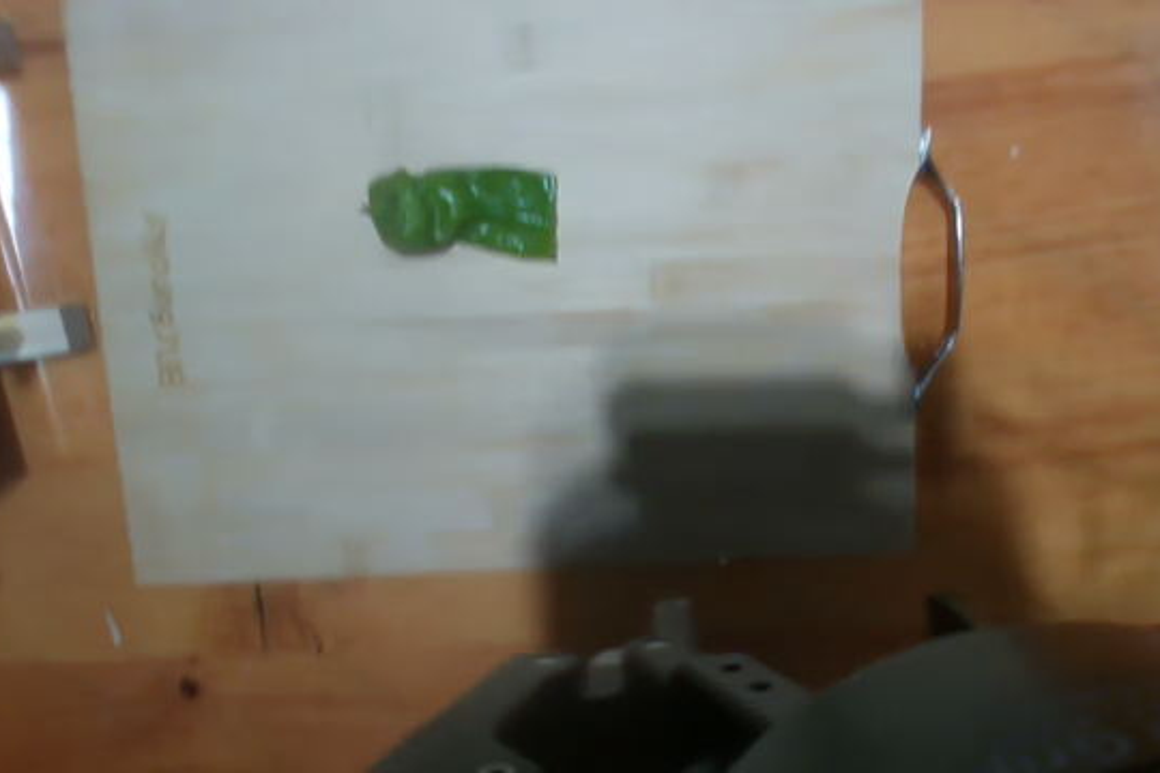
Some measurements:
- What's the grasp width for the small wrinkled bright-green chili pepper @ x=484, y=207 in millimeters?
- About 27 mm
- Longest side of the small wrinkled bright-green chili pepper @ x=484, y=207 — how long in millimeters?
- About 72 mm
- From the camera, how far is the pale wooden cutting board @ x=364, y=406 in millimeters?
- About 403 mm
